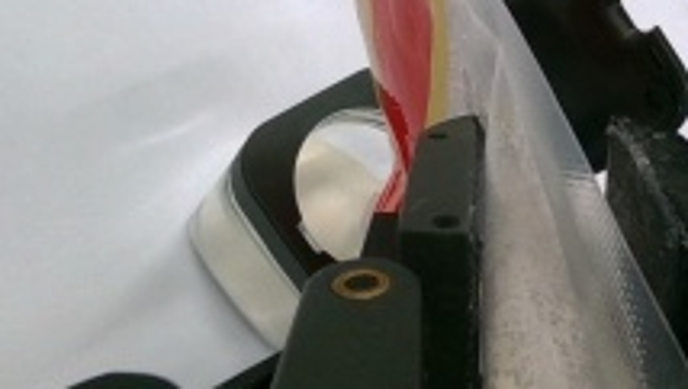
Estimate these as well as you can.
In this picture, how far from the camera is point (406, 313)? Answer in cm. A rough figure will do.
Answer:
7 centimetres
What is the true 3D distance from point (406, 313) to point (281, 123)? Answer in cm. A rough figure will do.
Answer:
16 centimetres
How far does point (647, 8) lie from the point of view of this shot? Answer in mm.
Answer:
433 millimetres
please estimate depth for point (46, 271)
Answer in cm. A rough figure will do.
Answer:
27 centimetres
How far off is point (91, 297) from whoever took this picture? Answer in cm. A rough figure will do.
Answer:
27 centimetres
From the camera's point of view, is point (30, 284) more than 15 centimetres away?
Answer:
yes
